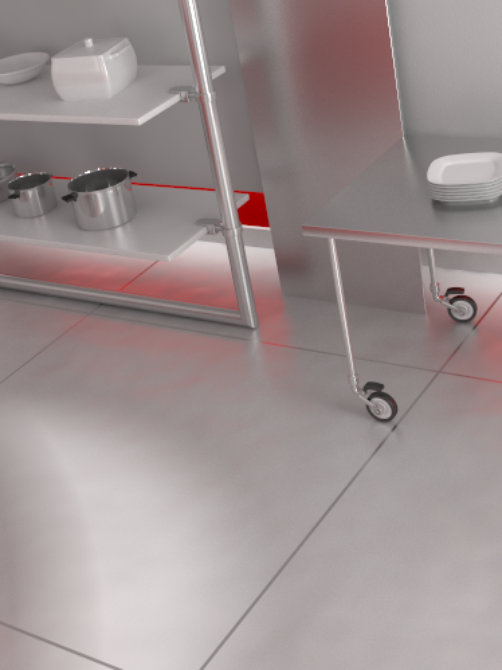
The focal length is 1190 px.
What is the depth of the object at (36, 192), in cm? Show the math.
Opposite edges: (7, 194), (57, 194)
Physical size ≈ 19.9 cm
Apparent size = 57 - 7 = 50 px
Distance from the camera = focal length × physical size / apparent size = 1190 × 19.9 / 50 = 473.6 cm
